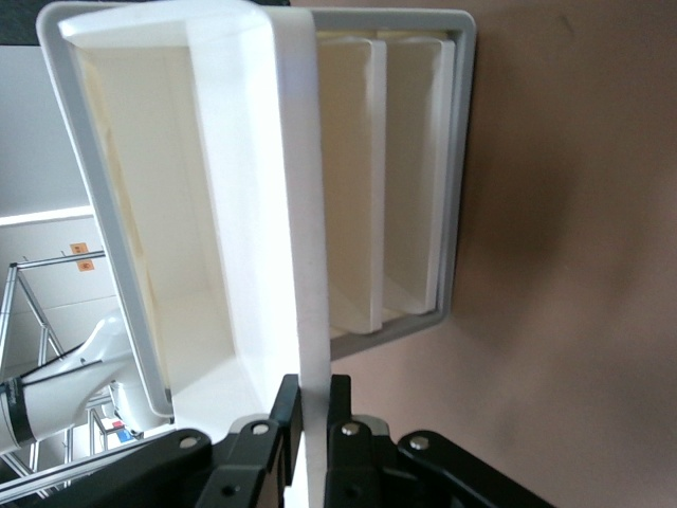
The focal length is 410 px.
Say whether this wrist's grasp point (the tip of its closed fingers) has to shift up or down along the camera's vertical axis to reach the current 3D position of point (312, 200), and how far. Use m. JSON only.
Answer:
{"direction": "up", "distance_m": 0.080}

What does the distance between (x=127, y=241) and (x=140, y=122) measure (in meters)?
0.09

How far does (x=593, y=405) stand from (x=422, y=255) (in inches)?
7.45

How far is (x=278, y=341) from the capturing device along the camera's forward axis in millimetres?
218

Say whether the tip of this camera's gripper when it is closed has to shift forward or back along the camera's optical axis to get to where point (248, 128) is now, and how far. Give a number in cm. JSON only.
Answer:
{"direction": "forward", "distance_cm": 2.4}

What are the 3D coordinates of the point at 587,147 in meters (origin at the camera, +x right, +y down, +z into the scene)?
(0.158, -0.071, 0.262)

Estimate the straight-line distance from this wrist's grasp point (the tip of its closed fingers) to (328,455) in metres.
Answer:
0.05

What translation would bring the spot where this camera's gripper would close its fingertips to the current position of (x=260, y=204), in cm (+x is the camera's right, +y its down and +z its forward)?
(-2.8, -8.7, 2.8)

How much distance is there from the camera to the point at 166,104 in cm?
29.5

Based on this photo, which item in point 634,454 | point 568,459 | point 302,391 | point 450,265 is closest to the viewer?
point 302,391

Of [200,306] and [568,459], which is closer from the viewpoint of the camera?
[568,459]

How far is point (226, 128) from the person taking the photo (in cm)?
22.8

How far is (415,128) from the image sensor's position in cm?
35.6

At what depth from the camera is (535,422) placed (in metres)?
0.35

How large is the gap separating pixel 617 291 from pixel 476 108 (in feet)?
0.59

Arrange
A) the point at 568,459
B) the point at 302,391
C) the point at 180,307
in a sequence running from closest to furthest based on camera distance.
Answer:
the point at 302,391, the point at 568,459, the point at 180,307

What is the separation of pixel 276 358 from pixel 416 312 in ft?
0.74

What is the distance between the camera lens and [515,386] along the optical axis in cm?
35.9

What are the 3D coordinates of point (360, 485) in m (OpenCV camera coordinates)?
(0.004, 0.049, 0.088)

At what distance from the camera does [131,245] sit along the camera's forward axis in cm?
27.1

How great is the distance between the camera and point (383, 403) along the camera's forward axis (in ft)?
2.04

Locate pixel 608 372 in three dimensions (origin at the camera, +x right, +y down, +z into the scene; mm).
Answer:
(181, 77, 276)

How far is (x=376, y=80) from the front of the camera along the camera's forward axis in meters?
0.30

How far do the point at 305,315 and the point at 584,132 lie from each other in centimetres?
23.1

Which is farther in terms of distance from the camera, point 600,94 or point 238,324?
point 238,324

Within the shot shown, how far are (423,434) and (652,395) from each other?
0.733 feet

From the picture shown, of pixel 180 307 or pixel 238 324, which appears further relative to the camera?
pixel 180 307
